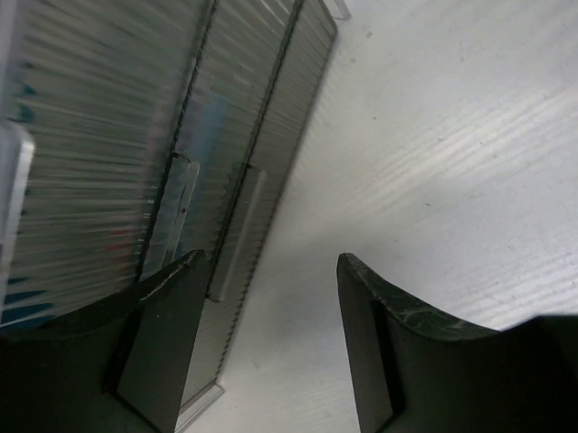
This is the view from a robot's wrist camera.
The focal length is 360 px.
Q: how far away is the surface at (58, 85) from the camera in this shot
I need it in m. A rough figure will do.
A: 0.09 meters
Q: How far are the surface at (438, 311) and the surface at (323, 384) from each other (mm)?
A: 153 millimeters
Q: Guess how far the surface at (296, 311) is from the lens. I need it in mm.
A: 221 millimeters
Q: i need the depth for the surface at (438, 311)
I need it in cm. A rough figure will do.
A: 9 centimeters
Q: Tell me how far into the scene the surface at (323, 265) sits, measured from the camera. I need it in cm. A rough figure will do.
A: 21 centimeters
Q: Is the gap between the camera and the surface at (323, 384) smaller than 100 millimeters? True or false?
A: false
